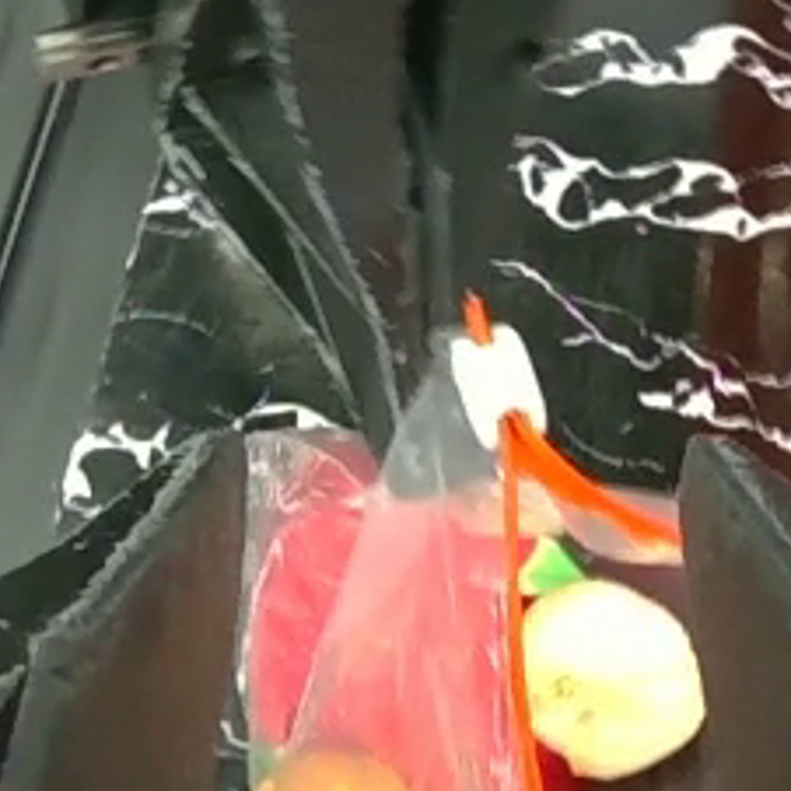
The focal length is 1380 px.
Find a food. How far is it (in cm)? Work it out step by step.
Location: (614, 684)
Edges: (586, 583), (633, 770)
Apparent size = sqrt((633 - 586)**2 + (770 - 583)**2) = 193 px
True size ~ 4.4 cm
Depth = focal length * true size / apparent size = 1380 * 4.4 / 193 = 31.5 cm
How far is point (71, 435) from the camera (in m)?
0.42
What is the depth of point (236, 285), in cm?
44.0
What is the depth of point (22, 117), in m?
0.43
